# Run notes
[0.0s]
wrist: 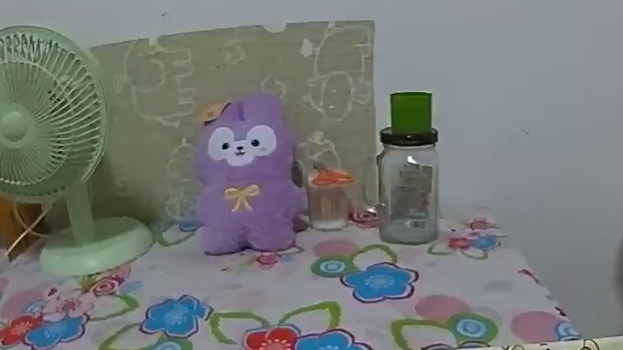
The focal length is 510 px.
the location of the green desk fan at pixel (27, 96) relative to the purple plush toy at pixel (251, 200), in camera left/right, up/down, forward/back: 23 cm left, 11 cm up and 16 cm back
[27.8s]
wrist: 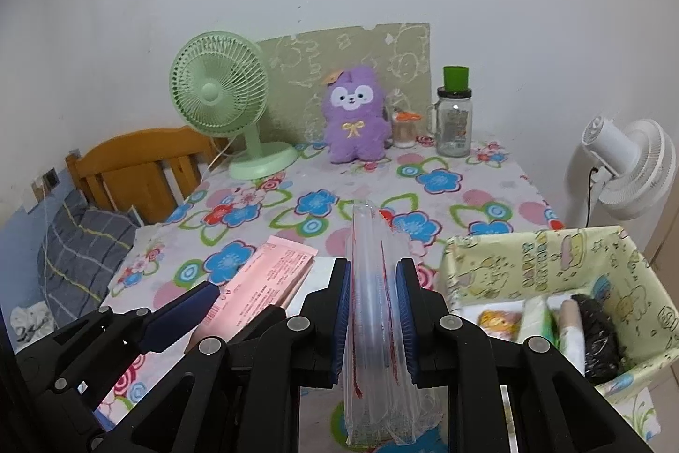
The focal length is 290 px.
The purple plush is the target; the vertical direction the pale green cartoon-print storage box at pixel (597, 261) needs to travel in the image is up.
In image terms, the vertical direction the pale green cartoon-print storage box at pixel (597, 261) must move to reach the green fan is up.
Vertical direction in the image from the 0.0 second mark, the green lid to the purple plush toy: down.
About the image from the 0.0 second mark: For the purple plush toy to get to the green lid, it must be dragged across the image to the right.
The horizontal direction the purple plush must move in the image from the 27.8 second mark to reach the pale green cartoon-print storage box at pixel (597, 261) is right.
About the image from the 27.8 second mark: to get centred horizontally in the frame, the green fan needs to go right.
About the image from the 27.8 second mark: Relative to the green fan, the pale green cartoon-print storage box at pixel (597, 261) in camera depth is closer.
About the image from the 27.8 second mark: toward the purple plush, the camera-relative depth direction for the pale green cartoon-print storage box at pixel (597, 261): farther
